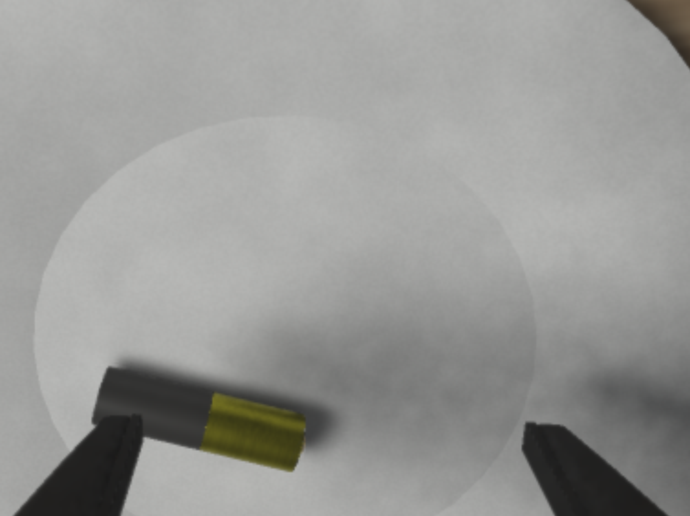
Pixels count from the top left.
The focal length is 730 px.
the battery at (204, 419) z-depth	6.7 inches
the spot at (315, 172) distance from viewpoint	6.5 inches
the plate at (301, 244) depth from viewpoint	6.7 inches
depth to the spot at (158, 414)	6.6 inches
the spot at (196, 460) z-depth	7.5 inches
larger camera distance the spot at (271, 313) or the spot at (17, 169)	the spot at (271, 313)
